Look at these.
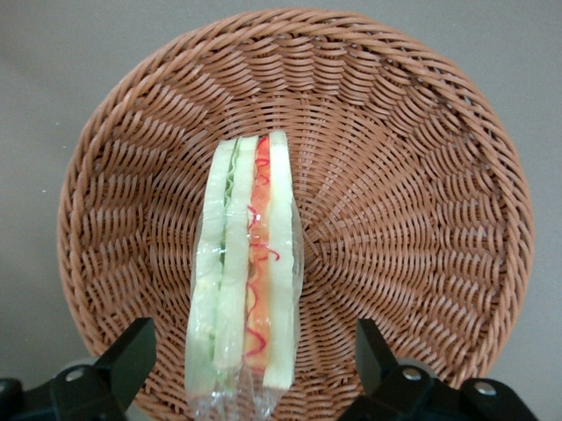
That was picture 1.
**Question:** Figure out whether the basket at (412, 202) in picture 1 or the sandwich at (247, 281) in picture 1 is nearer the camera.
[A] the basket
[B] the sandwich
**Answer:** B

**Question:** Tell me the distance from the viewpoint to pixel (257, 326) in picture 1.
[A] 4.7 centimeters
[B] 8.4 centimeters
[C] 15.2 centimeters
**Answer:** C

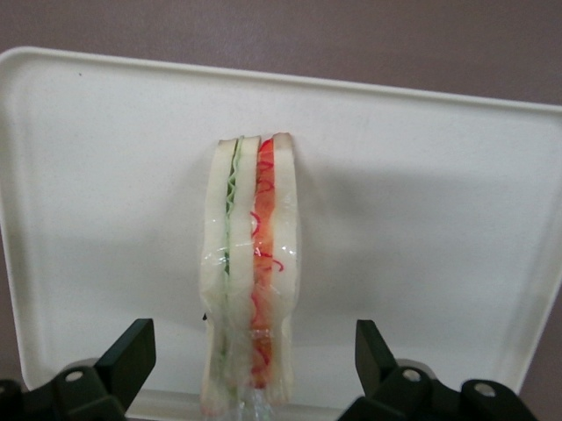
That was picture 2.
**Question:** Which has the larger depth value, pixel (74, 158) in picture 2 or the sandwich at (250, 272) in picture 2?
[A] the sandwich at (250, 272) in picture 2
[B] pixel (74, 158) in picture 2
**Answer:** B

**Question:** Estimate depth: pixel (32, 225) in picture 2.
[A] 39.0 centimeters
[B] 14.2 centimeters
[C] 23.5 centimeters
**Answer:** C

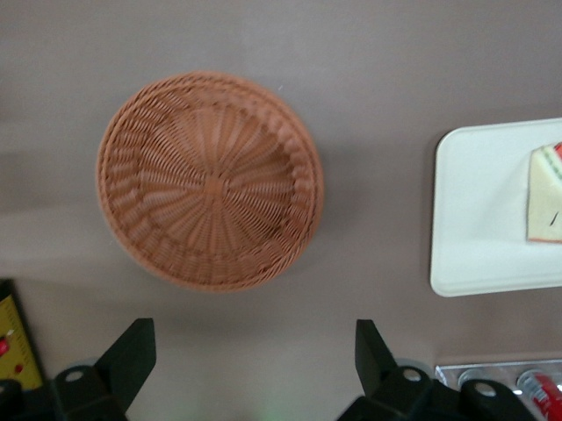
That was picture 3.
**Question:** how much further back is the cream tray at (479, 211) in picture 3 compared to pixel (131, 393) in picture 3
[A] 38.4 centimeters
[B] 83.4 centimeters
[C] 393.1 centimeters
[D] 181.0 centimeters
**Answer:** A

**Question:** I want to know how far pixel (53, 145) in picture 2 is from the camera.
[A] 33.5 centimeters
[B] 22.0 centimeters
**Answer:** B

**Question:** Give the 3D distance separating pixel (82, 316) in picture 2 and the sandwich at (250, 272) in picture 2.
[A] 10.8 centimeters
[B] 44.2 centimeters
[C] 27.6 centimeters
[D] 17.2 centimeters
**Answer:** D

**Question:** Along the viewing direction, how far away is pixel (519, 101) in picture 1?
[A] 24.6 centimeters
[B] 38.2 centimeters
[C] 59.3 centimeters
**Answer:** A

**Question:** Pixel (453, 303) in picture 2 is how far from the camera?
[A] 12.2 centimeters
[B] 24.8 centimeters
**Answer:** B

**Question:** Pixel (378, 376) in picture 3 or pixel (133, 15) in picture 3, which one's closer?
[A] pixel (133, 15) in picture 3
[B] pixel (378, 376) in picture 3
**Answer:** B

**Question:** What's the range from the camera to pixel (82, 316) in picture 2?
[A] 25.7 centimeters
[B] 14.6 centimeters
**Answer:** A

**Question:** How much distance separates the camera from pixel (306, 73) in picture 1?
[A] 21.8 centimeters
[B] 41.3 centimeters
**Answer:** A

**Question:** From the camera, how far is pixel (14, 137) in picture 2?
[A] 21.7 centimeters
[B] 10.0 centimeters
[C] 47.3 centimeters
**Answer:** A

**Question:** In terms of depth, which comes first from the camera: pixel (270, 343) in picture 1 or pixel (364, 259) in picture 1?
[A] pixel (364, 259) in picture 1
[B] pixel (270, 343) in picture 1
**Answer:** B

